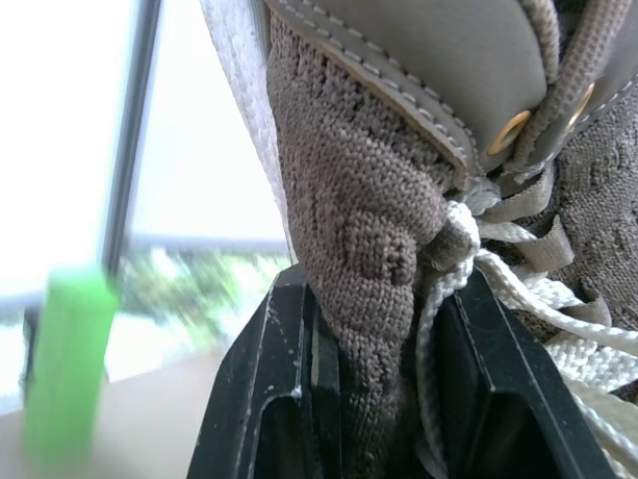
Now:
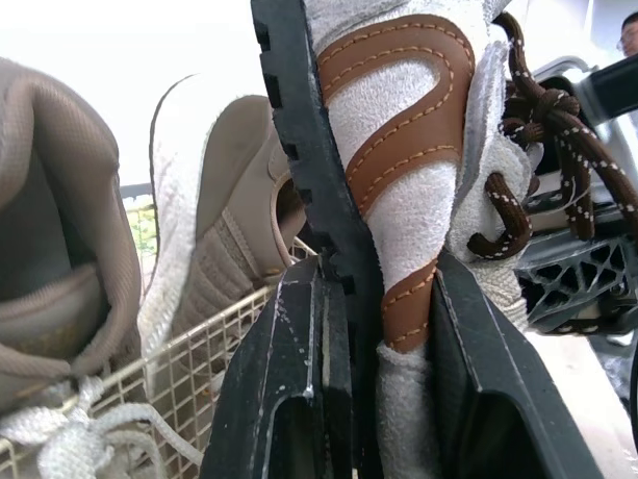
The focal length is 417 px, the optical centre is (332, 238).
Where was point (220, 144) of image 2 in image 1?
hidden
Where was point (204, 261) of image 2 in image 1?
hidden
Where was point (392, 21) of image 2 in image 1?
out of view
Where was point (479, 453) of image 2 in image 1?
on the gripper
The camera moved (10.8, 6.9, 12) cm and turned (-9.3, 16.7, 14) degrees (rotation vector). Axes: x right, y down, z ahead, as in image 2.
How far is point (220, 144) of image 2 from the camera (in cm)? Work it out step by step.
Match in image 1: hidden, so can't triangulate
Estimated depth ≈ 23.0 cm
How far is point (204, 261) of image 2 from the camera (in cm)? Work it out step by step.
Match in image 1: hidden, so can't triangulate
Estimated depth ≈ 23.3 cm
